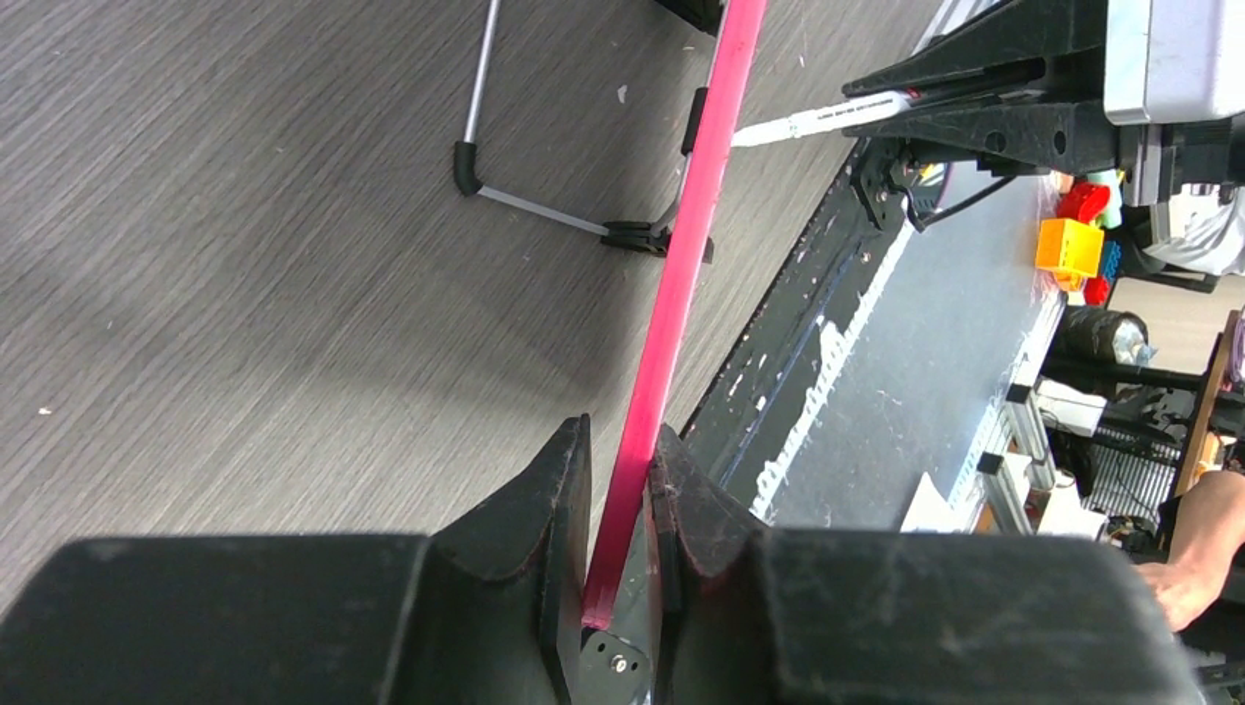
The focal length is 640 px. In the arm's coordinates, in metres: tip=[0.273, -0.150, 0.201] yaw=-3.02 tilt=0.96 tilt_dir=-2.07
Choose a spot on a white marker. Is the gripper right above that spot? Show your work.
White marker: pixel (880, 106)
Where the gripper would land: (356, 350)
Error right in the picture ≈ 0.166 m
Error up in the picture ≈ 0.104 m
Picture right, in the arm's axes = (cos(yaw), sin(yaw)) = (cos(-3.02), sin(-3.02)) = (-0.993, -0.121)
Picture up, in the arm's axes = (-sin(yaw), cos(yaw)) = (0.121, -0.993)
Move = error right × picture right + error up × picture up = 0.166 × (-0.993, -0.121) + 0.104 × (0.121, -0.993) = (-0.152, -0.123) m
New position = tip + move = (0.273, -0.150) + (-0.152, -0.123) = (0.121, -0.273) m
Length of the move = √((-0.152)² + (-0.123)²) = 0.196 m
Lined up (within 0.02 m)? 0.196 ≥ 0.02, so no
